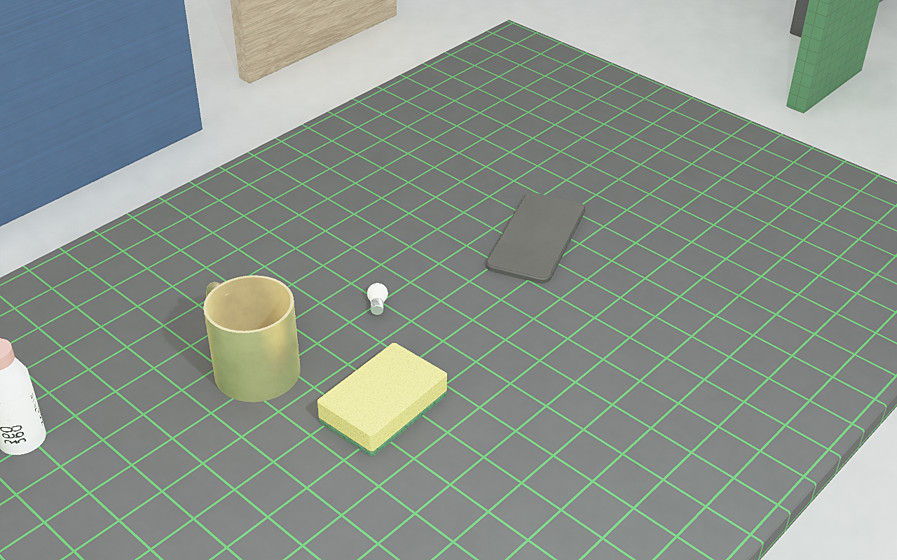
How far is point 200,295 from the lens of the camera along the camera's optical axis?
1.307m

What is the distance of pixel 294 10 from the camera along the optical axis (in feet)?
9.978

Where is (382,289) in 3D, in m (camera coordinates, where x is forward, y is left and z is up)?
(1.285, 0.072, -0.010)

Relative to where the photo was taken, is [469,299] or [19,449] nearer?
[19,449]

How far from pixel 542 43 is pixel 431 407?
78.7cm

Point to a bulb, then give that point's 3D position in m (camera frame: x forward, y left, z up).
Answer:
[377,297], at (1.278, 0.077, -0.019)

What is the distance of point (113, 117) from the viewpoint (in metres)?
2.645

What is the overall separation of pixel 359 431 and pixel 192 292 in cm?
31.0

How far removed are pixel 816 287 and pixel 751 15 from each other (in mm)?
2226

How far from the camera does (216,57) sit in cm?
315.2

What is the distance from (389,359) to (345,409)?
3.20 inches

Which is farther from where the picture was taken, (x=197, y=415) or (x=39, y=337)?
(x=39, y=337)

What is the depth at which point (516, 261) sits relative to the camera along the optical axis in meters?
1.345

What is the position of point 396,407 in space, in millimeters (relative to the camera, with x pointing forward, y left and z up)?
(1130, 50, -123)

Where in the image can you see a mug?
(255, 352)

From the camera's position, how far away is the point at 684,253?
1.374m

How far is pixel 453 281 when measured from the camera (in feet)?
4.363

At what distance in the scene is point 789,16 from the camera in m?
3.367

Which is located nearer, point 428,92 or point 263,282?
point 263,282
